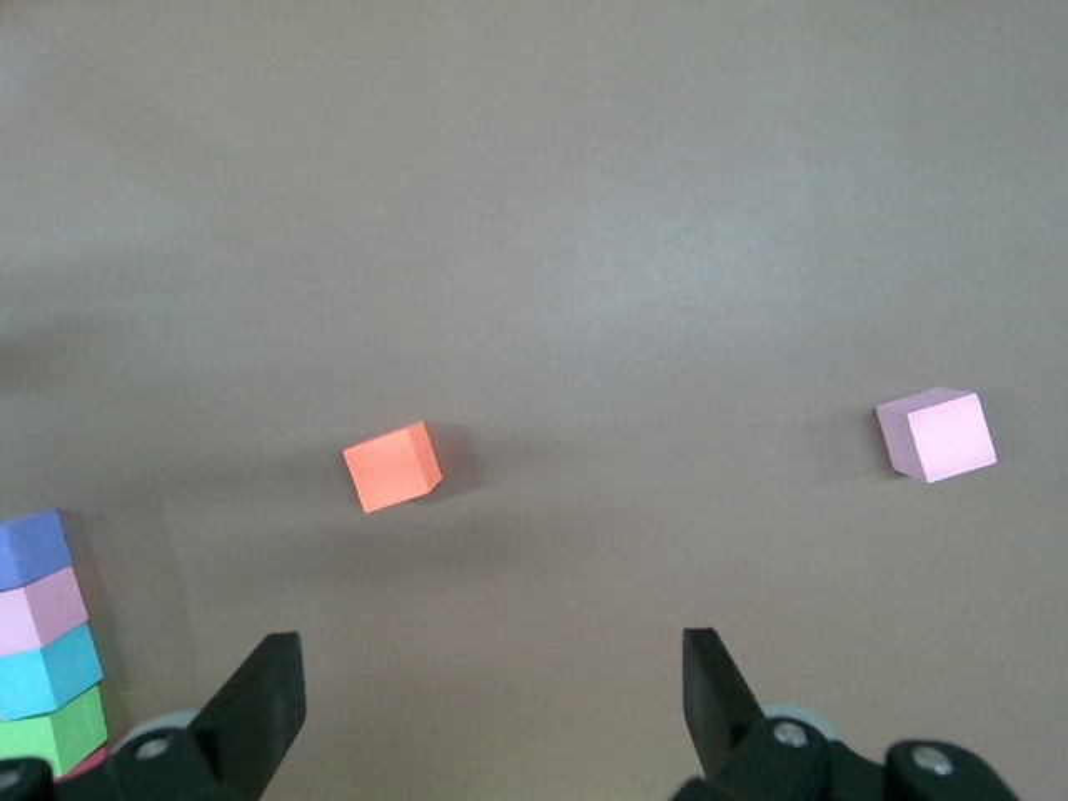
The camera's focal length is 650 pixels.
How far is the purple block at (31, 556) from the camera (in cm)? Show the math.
Real size ≈ 6.1 cm
Opposite edges: (23, 518), (37, 580)
Size in pixels = sqrt((37 - 23)^2 + (580 - 518)^2) = 64 px
Distance from the camera = focal length * real size / size in pixels = 650 * 6.1 / 64 = 62.0 cm
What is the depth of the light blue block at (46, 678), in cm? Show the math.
Real size ≈ 5.9 cm
Opposite edges: (35, 651), (58, 706)
Size in pixels = sqrt((58 - 35)^2 + (706 - 651)^2) = 60 px
Distance from the camera = focal length * real size / size in pixels = 650 * 5.9 / 60 = 63.9 cm
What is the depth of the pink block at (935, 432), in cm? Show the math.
Real size ≈ 7.4 cm
Opposite edges: (924, 393), (949, 476)
Size in pixels = sqrt((949 - 924)^2 + (476 - 393)^2) = 87 px
Distance from the camera = focal length * real size / size in pixels = 650 * 7.4 / 87 = 55.3 cm
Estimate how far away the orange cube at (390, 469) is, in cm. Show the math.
Real size ≈ 7.3 cm
Opposite edges: (355, 482), (433, 454)
Size in pixels = sqrt((433 - 355)^2 + (482 - 454)^2) = 83 px
Distance from the camera = focal length * real size / size in pixels = 650 * 7.3 / 83 = 57.2 cm
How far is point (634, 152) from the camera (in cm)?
57.9
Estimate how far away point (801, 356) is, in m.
0.587
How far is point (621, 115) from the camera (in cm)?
57.7
